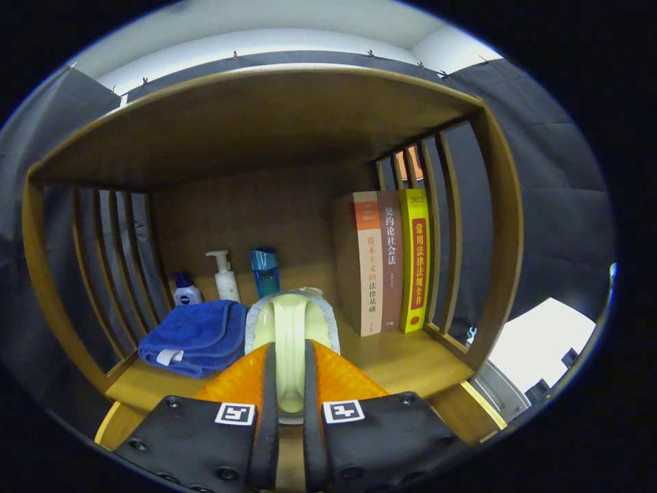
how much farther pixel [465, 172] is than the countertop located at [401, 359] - 62.7 cm.
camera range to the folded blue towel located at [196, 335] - 27.8 cm.
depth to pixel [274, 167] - 45.6 cm.
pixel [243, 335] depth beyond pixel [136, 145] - 13.8 cm.
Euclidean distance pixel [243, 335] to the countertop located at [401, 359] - 25.5 cm.
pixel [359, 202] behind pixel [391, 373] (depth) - 8.2 cm.
